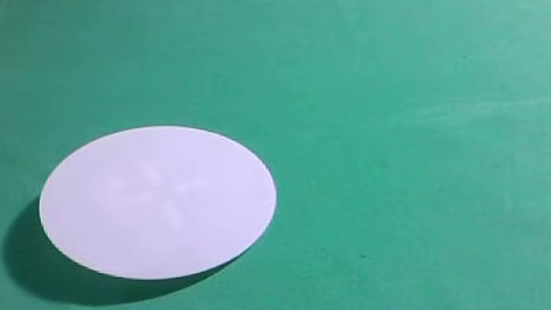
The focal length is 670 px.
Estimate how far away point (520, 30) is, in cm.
46.7
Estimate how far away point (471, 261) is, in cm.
30.4
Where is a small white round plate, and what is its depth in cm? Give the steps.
Pixel: (154, 202)
Opposite edges: (40, 202), (274, 202)
Span in the image = 274 − 40 = 234 px
Actual span ≈ 11.6 cm
Distance from the camera = focal length × actual span ÷ span in the image = 670 × 11.6 ÷ 234 = 33.2 cm
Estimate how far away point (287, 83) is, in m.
0.437
